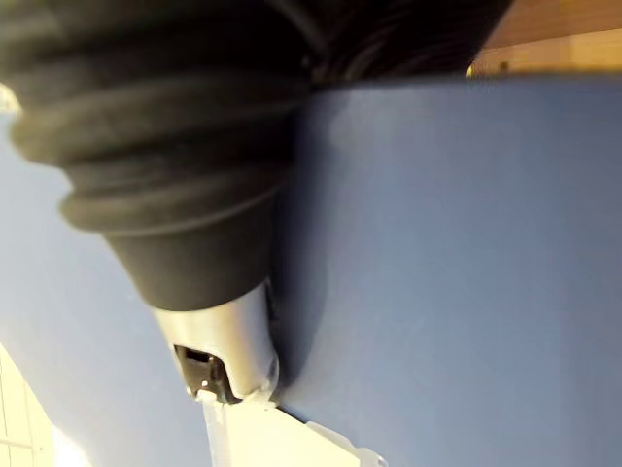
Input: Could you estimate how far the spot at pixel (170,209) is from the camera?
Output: 3.4 inches
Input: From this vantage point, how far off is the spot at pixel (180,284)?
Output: 3.9 inches
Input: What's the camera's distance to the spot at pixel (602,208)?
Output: 2.5 inches
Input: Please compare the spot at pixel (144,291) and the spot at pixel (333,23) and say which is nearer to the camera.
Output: The spot at pixel (333,23)
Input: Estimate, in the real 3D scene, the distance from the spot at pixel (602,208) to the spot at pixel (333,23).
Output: 3.2 inches
